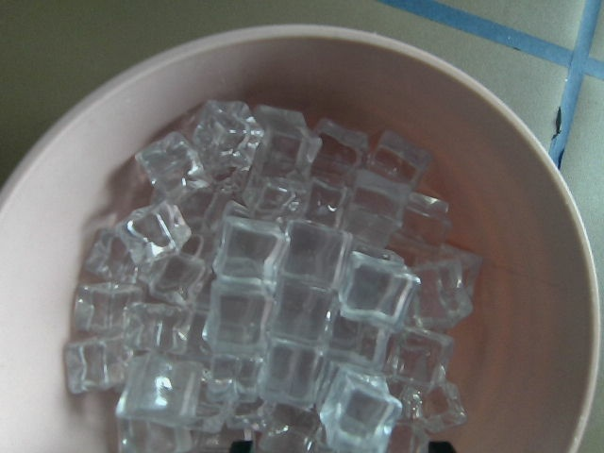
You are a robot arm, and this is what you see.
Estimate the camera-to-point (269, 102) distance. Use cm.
16.9cm

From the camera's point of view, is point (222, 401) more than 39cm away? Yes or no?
no

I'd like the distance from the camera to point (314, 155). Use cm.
17.5cm

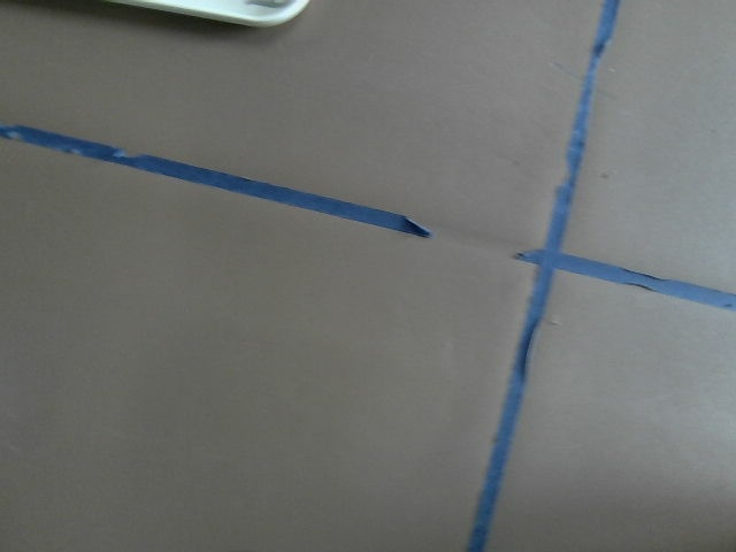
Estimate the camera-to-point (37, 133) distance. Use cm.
32.2cm

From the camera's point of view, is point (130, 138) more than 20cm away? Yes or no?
yes

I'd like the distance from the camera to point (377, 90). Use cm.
32.6cm

